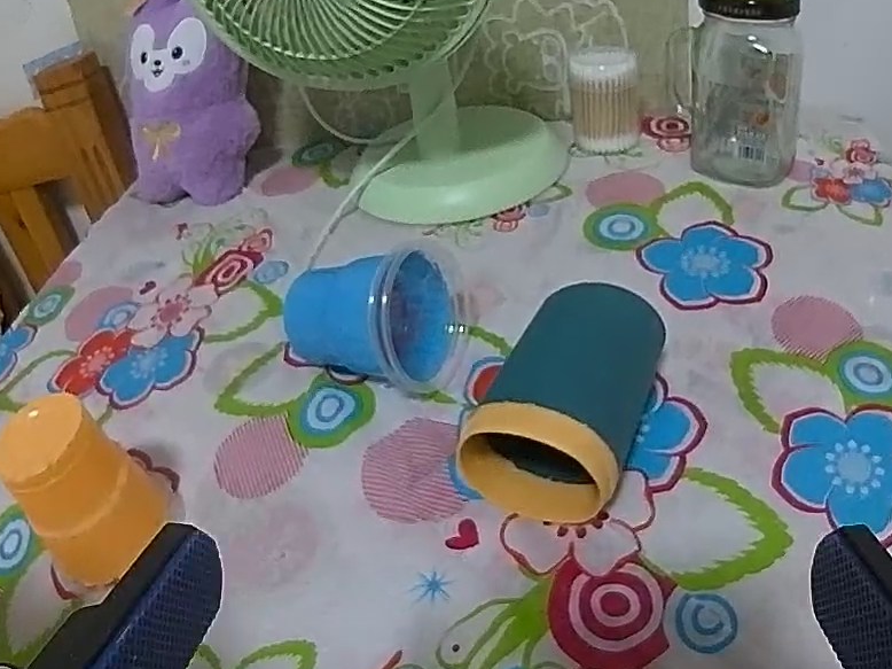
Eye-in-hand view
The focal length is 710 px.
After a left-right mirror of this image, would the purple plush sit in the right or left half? Right.
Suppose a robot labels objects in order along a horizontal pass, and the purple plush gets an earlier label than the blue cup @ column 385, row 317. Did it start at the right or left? Left.
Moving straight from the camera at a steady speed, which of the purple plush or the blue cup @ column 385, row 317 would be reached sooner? The blue cup.
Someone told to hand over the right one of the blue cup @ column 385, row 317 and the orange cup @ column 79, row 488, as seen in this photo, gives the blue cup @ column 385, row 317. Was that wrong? No.
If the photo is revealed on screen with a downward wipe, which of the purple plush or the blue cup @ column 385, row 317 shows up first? The purple plush.
